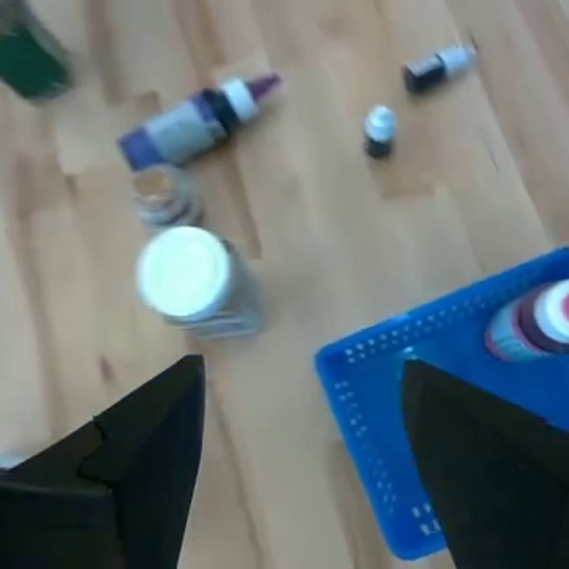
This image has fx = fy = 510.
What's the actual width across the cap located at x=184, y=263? Probably around 4.6 centimeters.
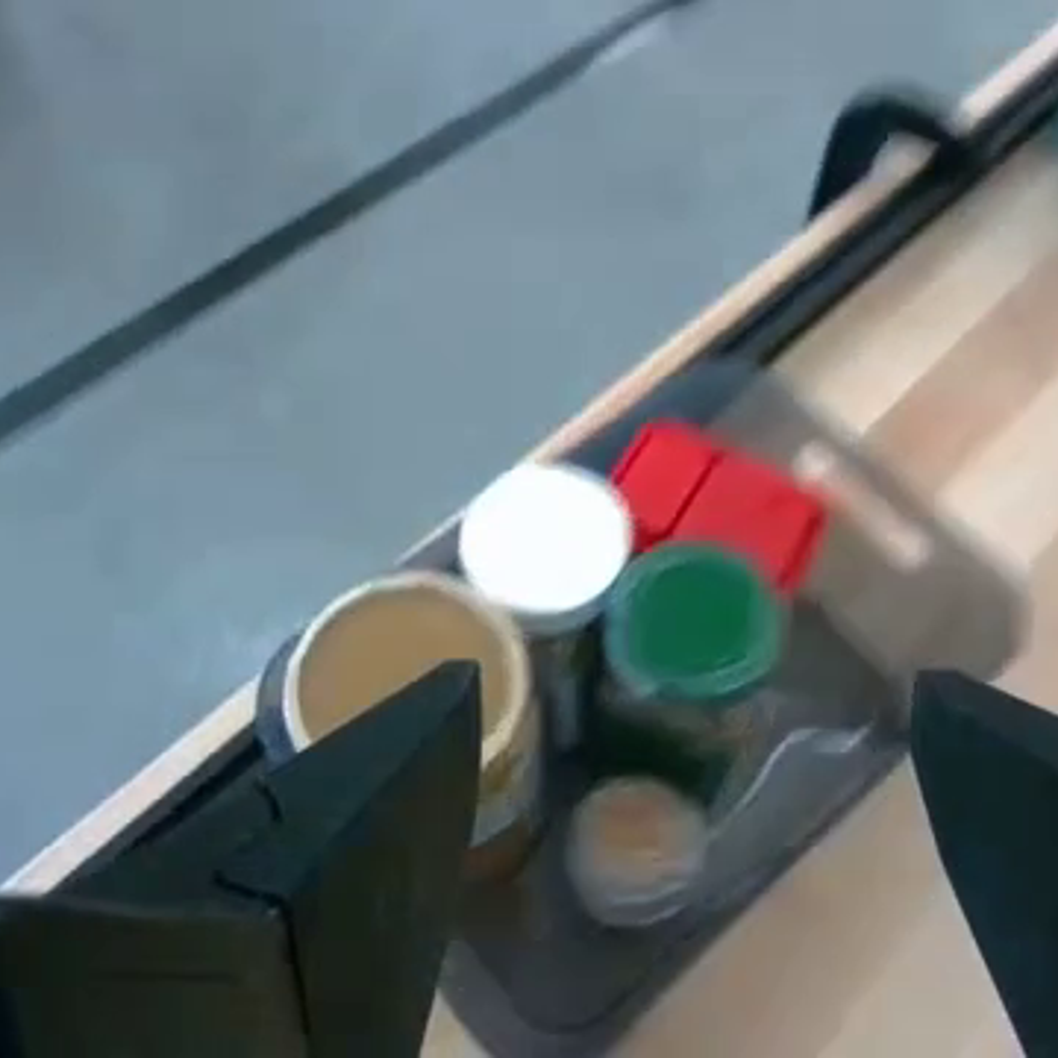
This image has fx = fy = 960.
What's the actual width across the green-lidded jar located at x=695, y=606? Probably around 4.1 centimeters.
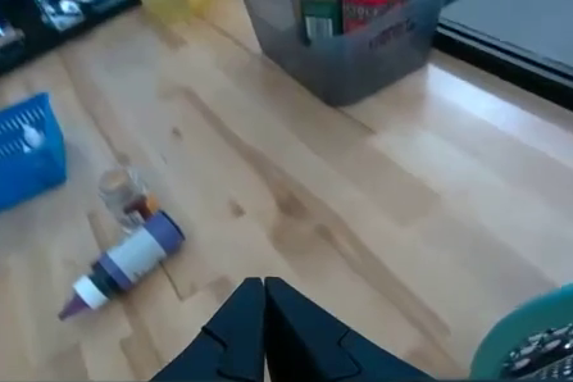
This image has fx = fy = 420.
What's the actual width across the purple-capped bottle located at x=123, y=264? Probably around 3.5 centimeters.
